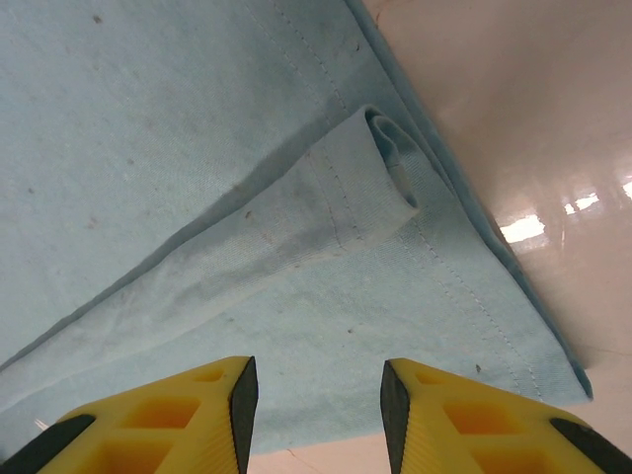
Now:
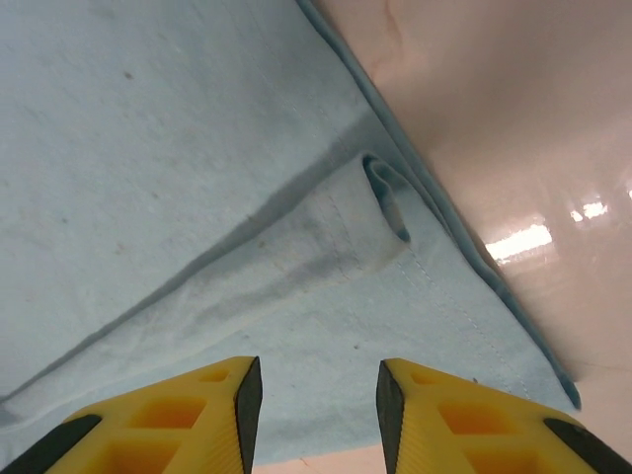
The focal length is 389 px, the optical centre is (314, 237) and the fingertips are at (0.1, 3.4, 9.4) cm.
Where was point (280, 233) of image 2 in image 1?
[269, 201]
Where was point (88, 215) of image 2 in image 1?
[56, 184]
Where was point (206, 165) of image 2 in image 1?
[187, 126]
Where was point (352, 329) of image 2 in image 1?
[345, 311]
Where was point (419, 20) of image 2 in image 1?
out of view
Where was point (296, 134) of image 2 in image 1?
[289, 88]
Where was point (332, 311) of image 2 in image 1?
[324, 291]
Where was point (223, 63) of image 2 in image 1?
[206, 3]
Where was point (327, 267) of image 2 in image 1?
[322, 237]
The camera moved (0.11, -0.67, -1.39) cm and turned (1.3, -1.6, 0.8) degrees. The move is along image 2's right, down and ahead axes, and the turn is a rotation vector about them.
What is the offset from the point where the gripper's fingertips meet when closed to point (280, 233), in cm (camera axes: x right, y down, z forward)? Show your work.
Same point in image 1: (269, 201)
Lens distortion: small
Without the rotation = (269, 201) rotated by (-1.3, 1.6, -0.8) degrees = (280, 211)
Parallax in y = 211 − 233 = -22 px
Pixels from centre = 211 − 237 = -26 px
Depth = (focal length × move down − pixels from centre × move ahead) ÷ parallax = (389 × (-0.67) − (-26) × (-1.39)) ÷ (-22) = (-260.63 − 36.14) ÷ (-22) = -296.77 ÷ (-22) = 13.5 cm
Right of the camera = (x − centre x) × depth ÷ focal length = (280 − 314) × 13.5 ÷ 389 = -1.2 cm
Down from the camera = (y − centre y) × depth ÷ focal length = (233 − 237) × 13.5 ÷ 389 = -0.1 cm
Offset = (right, down, depth) − fingertips = (-1.2, -0.1, 13.5) − (0.1, 3.4, 9.4) = (-1.3, -3.5, 4.1) cm
Would the fingertips close on that exact spot? no
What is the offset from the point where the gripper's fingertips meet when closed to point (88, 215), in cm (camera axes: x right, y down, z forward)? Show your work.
Same point in image 1: (56, 184)
Lens distortion: small
Without the rotation = (56, 184) rotated by (-1.3, 1.6, -0.8) degrees = (71, 197)
Parallax in y = 197 − 215 = -18 px
Pixels from centre = 197 − 237 = -40 px
Depth = (focal length × move down − pixels from centre × move ahead) ÷ parallax = (389 × (-0.67) − (-40) × (-1.39)) ÷ (-18) = (-260.63 − 55.6) ÷ (-18) = -316.23 ÷ (-18) = 17.6 cm
Right of the camera = (x − centre x) × depth ÷ focal length = (88 − 314) × 17.6 ÷ 389 = -10.2 cm
Down from the camera = (y − centre y) × depth ÷ focal length = (215 − 237) × 17.6 ÷ 389 = -1.0 cm
Offset = (right, down, depth) − fingertips = (-10.2, -1.0, 17.6) − (0.1, 3.4, 9.4) = (-10.3, -4.4, 8.2) cm
Would the fingertips close on that exact spot? no
